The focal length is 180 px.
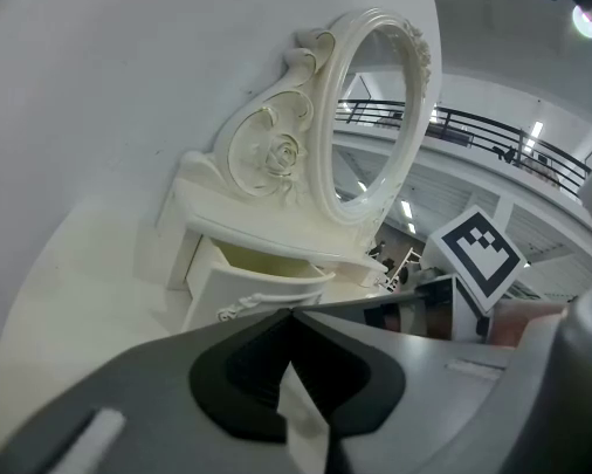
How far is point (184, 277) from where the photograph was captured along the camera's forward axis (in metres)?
0.154

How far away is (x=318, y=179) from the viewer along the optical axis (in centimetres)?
34.0

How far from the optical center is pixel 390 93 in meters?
3.165

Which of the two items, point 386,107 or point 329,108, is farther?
point 386,107

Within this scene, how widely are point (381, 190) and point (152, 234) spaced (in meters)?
0.667

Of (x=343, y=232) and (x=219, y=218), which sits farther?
(x=343, y=232)

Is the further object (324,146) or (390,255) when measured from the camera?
(390,255)

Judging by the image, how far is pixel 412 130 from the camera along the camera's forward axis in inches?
21.73

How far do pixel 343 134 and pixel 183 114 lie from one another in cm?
388.1

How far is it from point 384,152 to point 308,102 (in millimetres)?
3253

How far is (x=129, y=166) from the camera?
16.5 cm

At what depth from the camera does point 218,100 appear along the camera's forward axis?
0.646ft

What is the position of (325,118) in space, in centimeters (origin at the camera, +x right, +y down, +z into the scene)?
(5.4, -20.7, 27.1)

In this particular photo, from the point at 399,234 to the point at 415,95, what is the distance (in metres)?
5.549

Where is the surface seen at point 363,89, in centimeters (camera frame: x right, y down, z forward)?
(164.7, -348.6, 328.9)

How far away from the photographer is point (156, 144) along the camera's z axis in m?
0.176

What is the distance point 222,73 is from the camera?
17.8 centimetres

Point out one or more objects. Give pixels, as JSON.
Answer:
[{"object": "ceiling light", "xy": [586, 19]}, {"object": "black railing", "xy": [500, 139]}]
